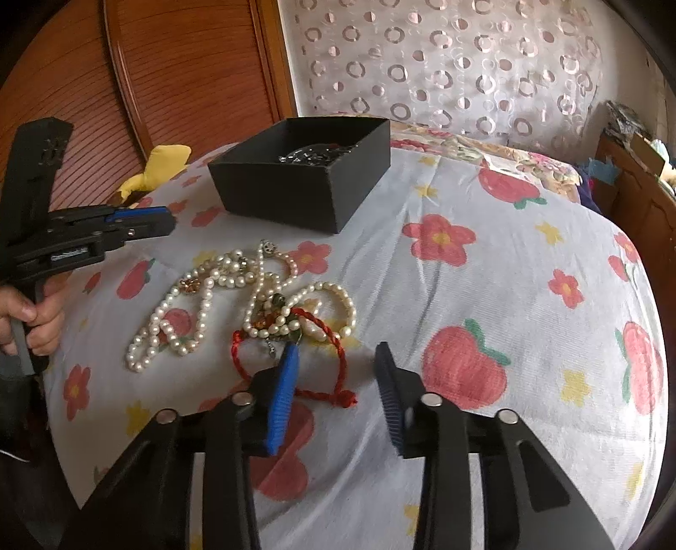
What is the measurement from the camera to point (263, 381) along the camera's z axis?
8.7cm

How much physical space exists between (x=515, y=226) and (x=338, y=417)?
0.659 ft

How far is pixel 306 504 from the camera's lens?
0.084m

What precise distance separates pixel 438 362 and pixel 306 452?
7.8cm

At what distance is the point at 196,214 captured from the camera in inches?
9.84

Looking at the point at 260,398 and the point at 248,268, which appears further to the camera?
the point at 248,268

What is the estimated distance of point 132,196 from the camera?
0.526m

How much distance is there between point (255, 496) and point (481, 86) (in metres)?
2.075

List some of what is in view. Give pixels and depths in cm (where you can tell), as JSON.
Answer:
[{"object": "open black box", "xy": [275, 195], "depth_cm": 18.7}, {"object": "red cord bracelet", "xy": [334, 334]}]

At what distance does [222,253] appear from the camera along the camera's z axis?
19.8 cm

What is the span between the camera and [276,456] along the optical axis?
0.101 metres

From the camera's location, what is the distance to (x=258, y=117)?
3.301ft

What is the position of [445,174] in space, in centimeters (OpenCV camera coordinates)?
(11.5, -11.7, 24.1)

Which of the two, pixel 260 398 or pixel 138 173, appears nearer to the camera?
pixel 260 398

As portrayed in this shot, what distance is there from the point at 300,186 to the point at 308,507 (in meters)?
0.187

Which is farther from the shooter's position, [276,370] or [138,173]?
[138,173]

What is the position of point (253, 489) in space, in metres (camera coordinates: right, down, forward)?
(-0.039, 0.095, 0.089)

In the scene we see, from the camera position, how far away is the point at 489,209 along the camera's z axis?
0.647 ft
